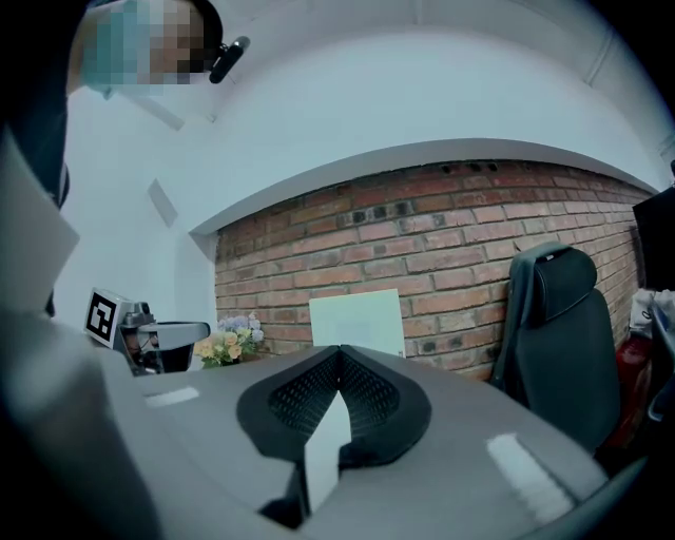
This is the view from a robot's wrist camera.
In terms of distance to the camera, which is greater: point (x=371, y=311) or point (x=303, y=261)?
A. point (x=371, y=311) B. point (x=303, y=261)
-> B.
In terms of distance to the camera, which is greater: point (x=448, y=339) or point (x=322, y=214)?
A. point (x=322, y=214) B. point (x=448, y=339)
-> A.
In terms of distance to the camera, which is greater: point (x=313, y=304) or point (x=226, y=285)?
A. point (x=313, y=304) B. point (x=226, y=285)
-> B.
